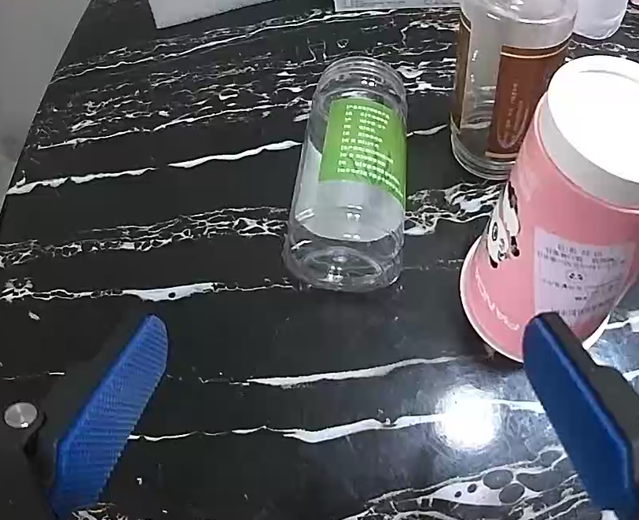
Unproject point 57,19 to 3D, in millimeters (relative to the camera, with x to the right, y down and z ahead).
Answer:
(-417, -352, 603)

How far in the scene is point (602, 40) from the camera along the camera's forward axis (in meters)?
0.336

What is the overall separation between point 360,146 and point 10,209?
285 millimetres

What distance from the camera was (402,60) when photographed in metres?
0.349

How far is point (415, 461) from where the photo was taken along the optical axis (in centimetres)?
21.8

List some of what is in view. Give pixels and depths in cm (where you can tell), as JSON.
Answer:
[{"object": "clear jar", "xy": [351, 181]}, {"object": "cup", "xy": [579, 204], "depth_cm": 13.7}]

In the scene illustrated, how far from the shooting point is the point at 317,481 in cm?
22.0

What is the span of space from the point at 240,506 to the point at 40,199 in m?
0.265

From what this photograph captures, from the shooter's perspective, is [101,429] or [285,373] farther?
[285,373]

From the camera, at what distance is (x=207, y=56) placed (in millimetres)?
381

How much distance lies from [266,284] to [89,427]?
0.642ft

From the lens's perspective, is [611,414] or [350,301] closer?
[611,414]

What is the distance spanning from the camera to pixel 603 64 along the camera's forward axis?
141 millimetres

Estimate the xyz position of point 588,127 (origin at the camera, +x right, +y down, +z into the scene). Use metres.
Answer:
(0.084, -0.038, 0.130)

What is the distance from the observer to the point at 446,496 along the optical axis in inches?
8.18

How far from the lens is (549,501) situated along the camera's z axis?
0.196m

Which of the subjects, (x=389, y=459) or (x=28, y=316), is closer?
(x=389, y=459)

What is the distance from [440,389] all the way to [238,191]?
17.4 centimetres
